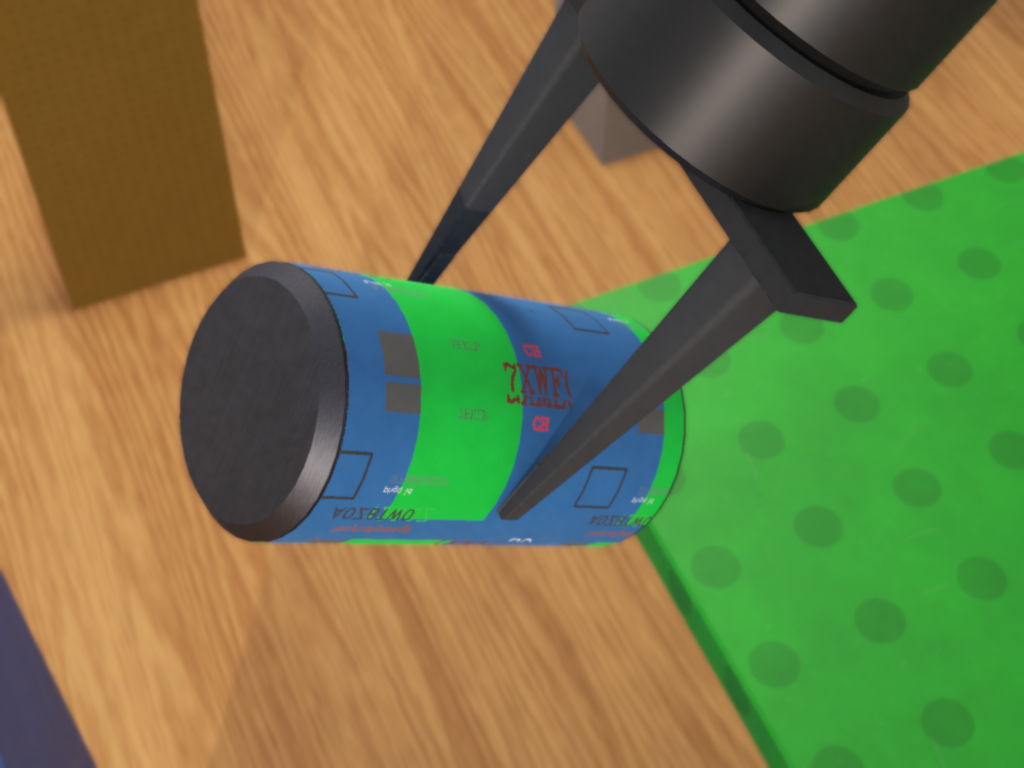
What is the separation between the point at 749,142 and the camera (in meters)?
0.319

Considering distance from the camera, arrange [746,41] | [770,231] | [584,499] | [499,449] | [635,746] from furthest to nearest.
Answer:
[635,746] → [584,499] → [499,449] → [770,231] → [746,41]

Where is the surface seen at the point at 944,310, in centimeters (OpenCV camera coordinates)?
(24.5, -4.2, 89.7)

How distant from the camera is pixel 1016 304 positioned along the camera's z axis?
90.0 centimetres

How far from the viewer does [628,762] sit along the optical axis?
4.790ft

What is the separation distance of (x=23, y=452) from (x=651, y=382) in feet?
4.691

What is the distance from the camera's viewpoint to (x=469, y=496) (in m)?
0.379

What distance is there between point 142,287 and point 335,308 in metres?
1.500

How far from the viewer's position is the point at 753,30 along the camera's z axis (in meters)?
0.308

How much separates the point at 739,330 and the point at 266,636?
125.6 centimetres

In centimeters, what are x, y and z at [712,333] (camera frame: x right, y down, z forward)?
(4.3, -1.1, 33.9)

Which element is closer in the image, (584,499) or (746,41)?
(746,41)

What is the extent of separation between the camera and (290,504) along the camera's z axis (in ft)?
1.157

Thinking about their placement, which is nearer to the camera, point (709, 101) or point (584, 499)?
point (709, 101)

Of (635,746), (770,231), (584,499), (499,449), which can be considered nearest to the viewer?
(770,231)

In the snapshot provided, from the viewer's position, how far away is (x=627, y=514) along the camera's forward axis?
421 millimetres

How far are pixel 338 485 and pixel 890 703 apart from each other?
47.1 centimetres

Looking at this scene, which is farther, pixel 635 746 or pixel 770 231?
pixel 635 746

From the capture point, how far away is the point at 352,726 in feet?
4.857

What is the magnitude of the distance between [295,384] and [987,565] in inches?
21.06

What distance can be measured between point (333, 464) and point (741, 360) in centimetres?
55.3

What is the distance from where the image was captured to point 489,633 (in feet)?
5.055

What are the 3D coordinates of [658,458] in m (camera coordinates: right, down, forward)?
(0.039, 0.020, 0.417)
